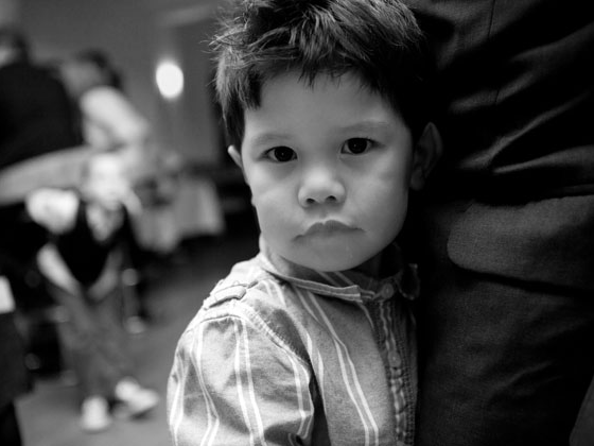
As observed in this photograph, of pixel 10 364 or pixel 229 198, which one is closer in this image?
pixel 10 364

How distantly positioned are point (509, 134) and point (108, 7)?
5852mm

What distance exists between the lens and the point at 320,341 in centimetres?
73

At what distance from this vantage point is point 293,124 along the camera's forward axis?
2.21 ft

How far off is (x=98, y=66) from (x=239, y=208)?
3.27m

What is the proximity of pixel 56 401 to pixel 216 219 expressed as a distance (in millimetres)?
2427

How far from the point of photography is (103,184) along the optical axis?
244cm

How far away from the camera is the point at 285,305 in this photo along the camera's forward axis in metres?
0.74

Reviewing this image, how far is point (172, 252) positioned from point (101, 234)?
6.11ft

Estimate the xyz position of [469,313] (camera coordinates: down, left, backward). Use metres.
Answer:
(0.10, -0.20, -0.67)

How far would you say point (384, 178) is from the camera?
27.5 inches

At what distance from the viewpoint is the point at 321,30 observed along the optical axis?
674 mm

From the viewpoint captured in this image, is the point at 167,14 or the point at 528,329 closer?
the point at 528,329

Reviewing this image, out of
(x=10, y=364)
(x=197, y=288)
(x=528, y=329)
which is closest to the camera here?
(x=528, y=329)

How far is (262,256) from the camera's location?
0.81m

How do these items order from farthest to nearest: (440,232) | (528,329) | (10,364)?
(10,364)
(440,232)
(528,329)

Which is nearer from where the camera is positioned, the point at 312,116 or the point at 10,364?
the point at 312,116

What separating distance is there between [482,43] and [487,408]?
399 millimetres

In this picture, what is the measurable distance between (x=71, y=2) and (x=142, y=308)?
3636 mm

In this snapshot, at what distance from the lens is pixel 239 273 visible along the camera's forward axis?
0.81 metres

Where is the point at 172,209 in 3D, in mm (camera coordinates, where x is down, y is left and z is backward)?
(-89, 840, -3947)

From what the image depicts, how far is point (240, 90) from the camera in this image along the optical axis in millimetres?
708

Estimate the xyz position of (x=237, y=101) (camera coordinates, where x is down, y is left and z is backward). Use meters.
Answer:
(-0.15, 0.08, -0.73)
